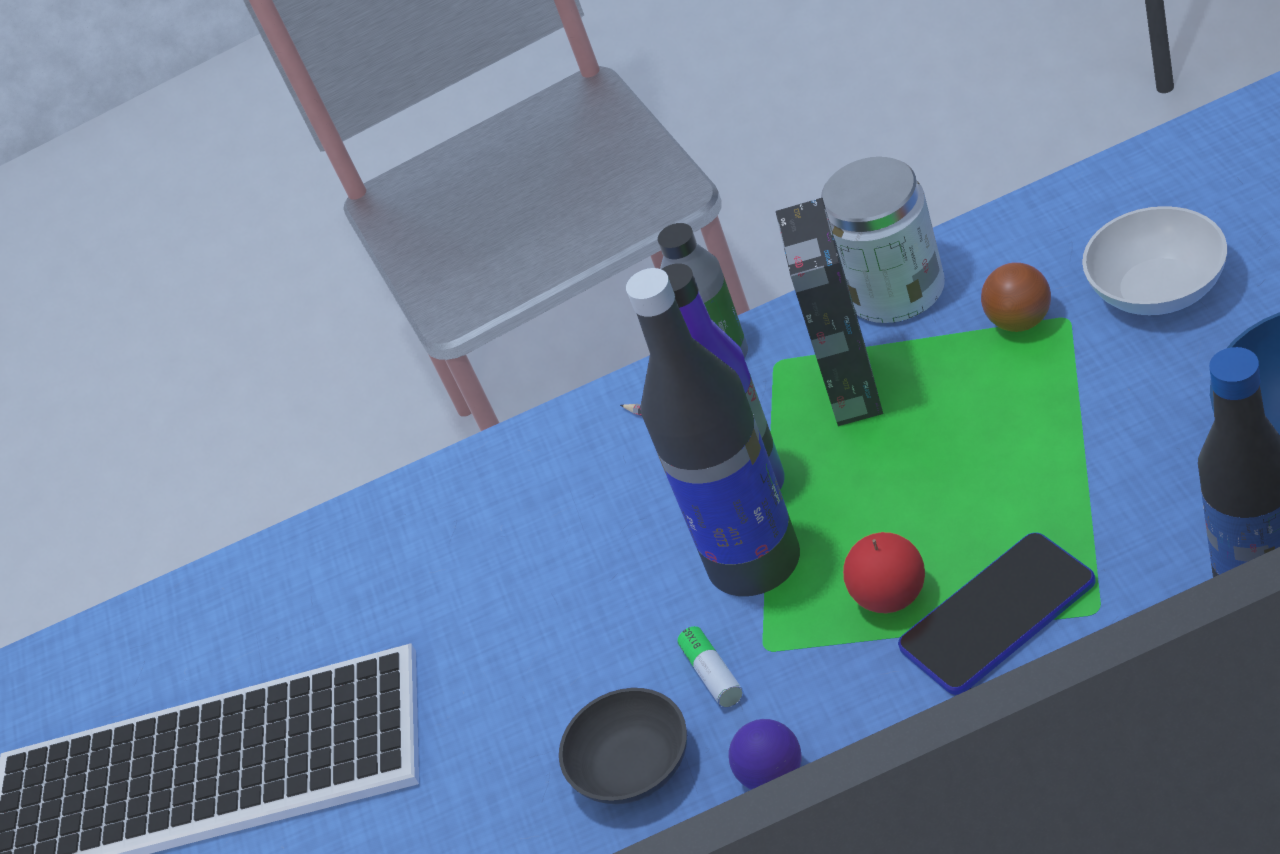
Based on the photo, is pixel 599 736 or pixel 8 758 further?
pixel 8 758

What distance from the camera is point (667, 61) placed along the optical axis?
3.687m

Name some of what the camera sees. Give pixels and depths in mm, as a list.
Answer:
- keyboard (217, 762): 1581 mm
- jar (884, 239): 1647 mm

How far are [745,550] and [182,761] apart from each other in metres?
0.476

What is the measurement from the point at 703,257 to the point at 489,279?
1028 mm

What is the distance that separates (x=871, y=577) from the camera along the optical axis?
1477mm

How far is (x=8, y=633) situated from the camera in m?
3.149

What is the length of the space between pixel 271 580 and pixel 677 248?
1.470 feet

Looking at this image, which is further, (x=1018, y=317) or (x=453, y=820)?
(x=1018, y=317)

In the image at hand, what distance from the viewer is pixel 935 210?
3206mm

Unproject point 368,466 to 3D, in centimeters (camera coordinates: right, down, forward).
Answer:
(-42.7, 6.2, 317.5)

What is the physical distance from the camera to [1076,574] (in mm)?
1477

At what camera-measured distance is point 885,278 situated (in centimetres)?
167.7

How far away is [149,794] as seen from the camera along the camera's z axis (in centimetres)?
157.9

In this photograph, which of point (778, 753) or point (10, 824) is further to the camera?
point (10, 824)

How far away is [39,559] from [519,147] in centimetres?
107.7

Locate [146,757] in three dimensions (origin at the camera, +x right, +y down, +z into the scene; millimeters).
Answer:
(-391, 262, 1603)

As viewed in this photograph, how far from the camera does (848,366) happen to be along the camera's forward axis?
63.36 inches
